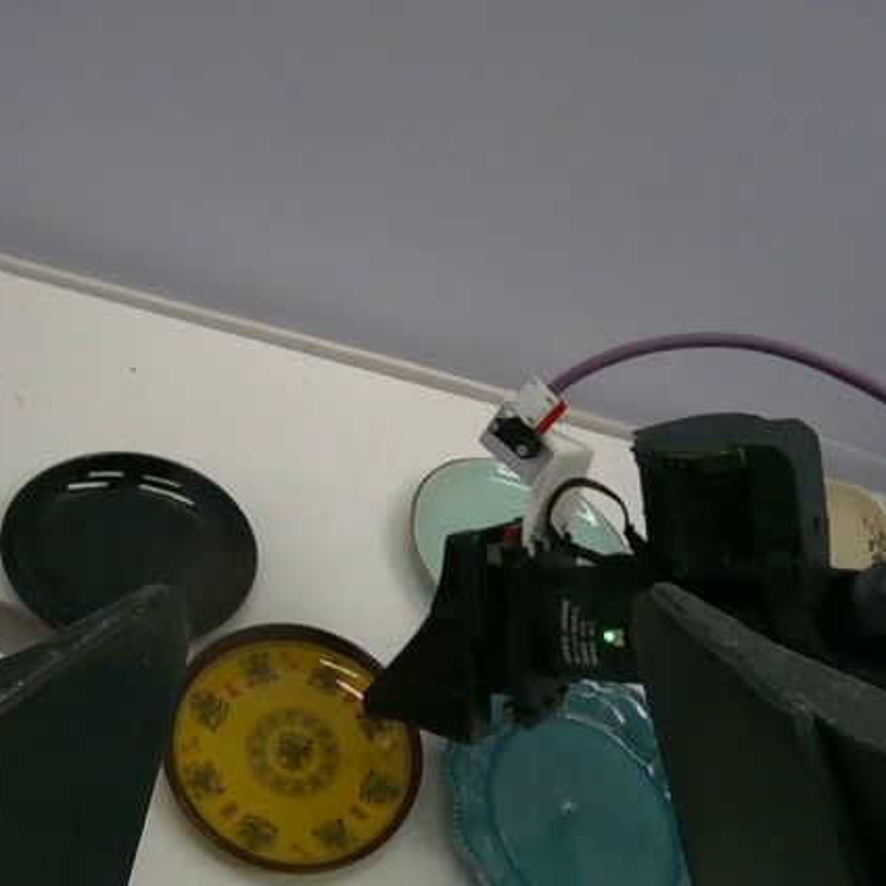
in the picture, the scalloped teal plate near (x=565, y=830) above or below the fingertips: Below
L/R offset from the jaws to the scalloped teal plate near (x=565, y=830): 8.1 cm to the right
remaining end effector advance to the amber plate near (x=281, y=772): 9.2 cm
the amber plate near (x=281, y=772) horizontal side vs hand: Left
